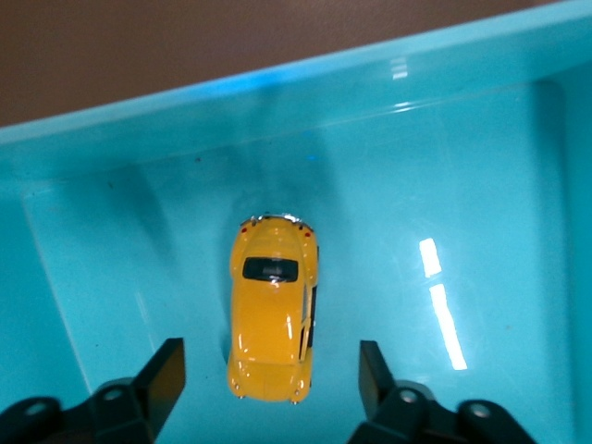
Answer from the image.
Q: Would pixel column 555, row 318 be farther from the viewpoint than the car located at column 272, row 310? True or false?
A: true
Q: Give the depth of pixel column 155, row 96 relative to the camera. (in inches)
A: ~4.8 inches
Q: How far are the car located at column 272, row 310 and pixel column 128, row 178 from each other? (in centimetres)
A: ~10.9 centimetres
